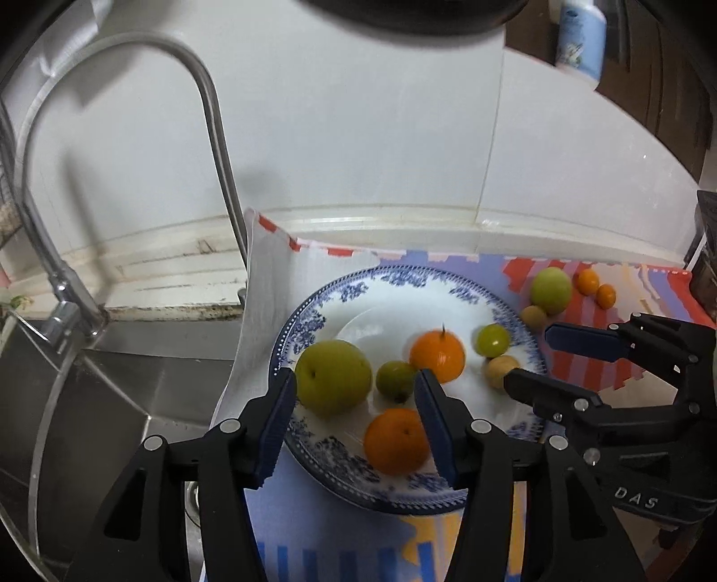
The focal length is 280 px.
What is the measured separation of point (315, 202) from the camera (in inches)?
10.27

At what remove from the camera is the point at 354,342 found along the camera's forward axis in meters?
0.218

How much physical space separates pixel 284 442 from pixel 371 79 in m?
0.286

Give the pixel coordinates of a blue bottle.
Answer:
(578, 38)

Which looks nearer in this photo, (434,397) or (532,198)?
(434,397)

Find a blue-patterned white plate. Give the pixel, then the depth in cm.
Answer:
(395, 291), 25.4 cm

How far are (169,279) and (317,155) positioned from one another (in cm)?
22.8

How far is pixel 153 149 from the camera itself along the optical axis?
0.193 metres

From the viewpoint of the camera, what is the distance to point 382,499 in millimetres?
127

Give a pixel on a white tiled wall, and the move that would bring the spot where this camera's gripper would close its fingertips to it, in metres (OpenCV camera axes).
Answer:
[358, 134], offset (0.004, -0.187, 0.081)

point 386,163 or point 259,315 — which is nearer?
point 259,315

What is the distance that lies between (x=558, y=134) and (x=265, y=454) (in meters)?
0.355

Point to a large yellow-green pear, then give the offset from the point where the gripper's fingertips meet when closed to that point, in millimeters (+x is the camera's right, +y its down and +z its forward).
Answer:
(334, 377), offset (-12, 7, 21)

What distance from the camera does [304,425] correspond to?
0.162 m

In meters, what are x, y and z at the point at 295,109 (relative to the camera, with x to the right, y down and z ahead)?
(-0.051, -0.169, 0.191)

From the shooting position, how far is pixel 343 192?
25.5cm

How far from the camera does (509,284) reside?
0.894 feet

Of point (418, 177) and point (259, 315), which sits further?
point (418, 177)

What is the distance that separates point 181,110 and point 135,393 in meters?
0.375

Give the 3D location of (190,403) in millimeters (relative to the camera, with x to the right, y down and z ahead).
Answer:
(-212, 127, 291)

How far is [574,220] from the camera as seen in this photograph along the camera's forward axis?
0.269 meters

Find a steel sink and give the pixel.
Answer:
(90, 403)
